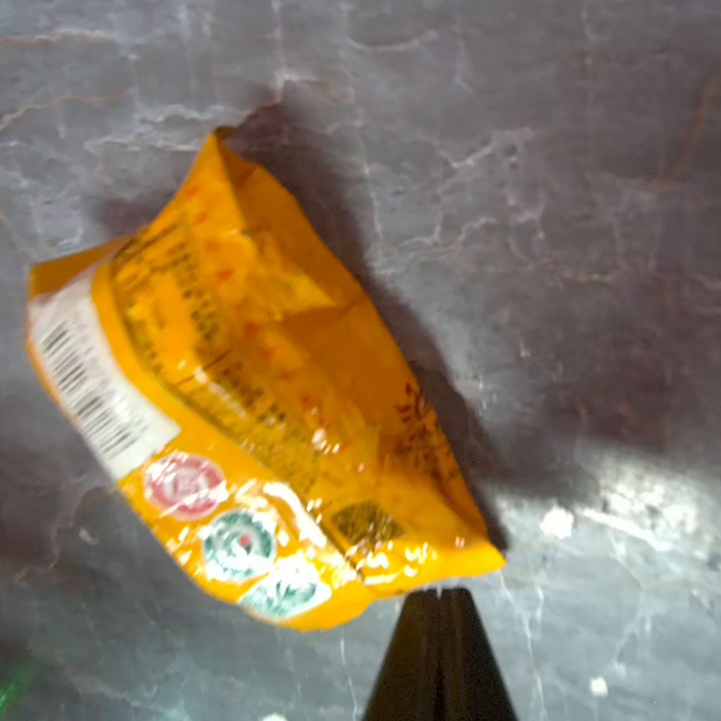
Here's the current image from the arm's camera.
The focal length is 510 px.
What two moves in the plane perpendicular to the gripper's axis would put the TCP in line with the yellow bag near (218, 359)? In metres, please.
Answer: left 0.04 metres / up 0.04 metres
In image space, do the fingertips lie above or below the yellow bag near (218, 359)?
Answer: below
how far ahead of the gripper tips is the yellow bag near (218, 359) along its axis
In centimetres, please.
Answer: approximately 2 centimetres
